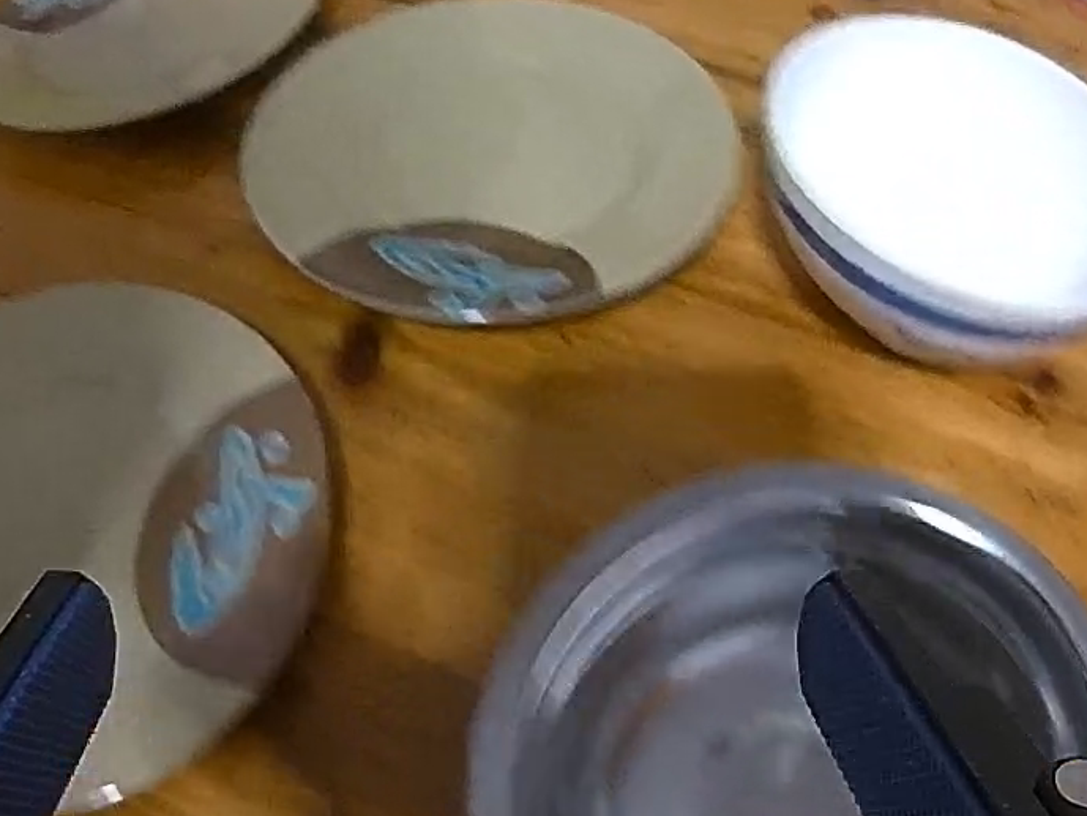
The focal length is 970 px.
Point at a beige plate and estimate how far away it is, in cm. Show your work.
Position in the image: (464, 160)
Edges: (242, 161), (739, 161)
Size in pixels = 739 - 242 = 497 px
Real size ≈ 15.0 cm
Depth = focal length · real size / size in pixels = 970 · 15.0 / 497 = 29.3 cm
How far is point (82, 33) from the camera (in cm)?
36.8
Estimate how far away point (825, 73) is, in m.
0.24
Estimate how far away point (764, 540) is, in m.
0.19
